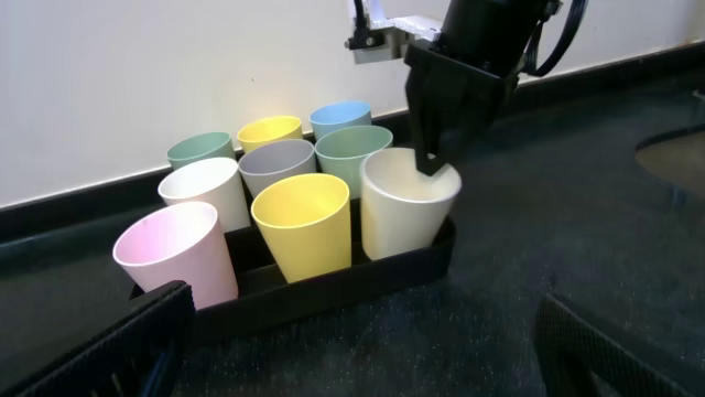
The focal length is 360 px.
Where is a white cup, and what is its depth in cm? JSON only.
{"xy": [402, 215], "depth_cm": 26.1}
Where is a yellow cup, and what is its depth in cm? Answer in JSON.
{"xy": [303, 225], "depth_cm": 24.4}
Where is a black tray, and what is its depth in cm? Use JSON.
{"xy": [329, 292], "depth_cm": 28.0}
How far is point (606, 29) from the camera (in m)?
0.52
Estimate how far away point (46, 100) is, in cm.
42.2
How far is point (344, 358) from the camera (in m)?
0.25
